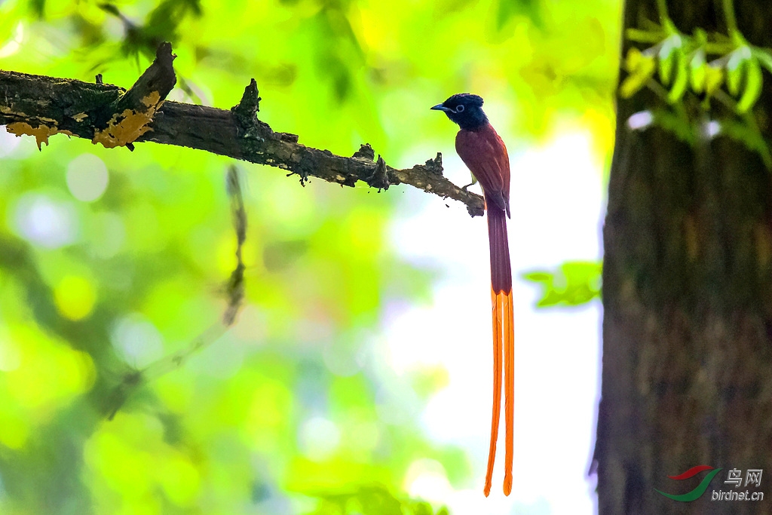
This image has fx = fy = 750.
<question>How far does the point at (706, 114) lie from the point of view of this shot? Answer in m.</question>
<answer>0.794</answer>
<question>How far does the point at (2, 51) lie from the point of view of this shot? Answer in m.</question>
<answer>0.882</answer>
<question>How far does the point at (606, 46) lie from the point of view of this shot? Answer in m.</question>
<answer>0.964</answer>
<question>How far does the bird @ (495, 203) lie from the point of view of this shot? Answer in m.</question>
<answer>0.747</answer>
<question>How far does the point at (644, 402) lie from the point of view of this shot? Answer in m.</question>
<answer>0.770</answer>
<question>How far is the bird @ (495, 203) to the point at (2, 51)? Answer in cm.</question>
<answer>60.5</answer>
